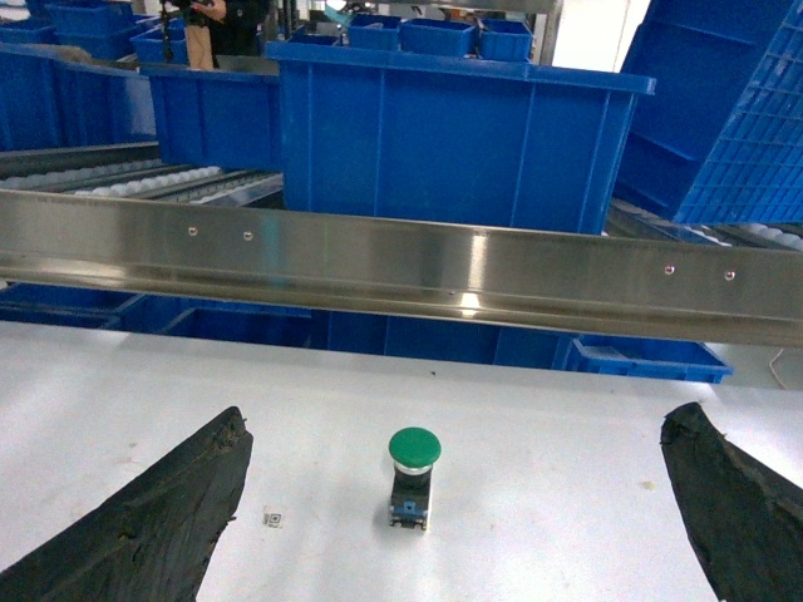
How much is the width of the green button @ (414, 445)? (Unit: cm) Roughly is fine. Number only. 4
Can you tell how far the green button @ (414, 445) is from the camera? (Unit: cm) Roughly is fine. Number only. 37
